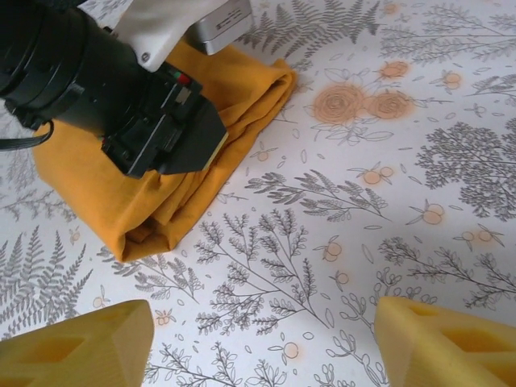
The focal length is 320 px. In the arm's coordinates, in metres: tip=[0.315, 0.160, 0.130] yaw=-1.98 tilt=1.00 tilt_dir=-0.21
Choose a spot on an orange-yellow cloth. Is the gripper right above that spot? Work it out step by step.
Orange-yellow cloth: pixel (142, 217)
Spot straight below the gripper: (319, 344)
Offset right in the picture ≈ -0.108 m
Offset up in the picture ≈ 0.080 m
Picture right, in the arm's axes = (cos(yaw), sin(yaw)) = (cos(-1.98), sin(-1.98)) = (-0.398, -0.917)
Picture up, in the arm's axes = (-sin(yaw), cos(yaw)) = (0.917, -0.398)
Move = offset right × picture right + offset up × picture up = -0.108 × (-0.398, -0.917) + 0.080 × (0.917, -0.398) = (0.116, 0.067) m
New position = tip + move = (0.315, 0.160) + (0.116, 0.067) = (0.431, 0.227) m
Distance to move = √(0.116² + 0.067²) = 0.134 m
Lined up (within 0.02 m)? 0.134 ≥ 0.02, so no
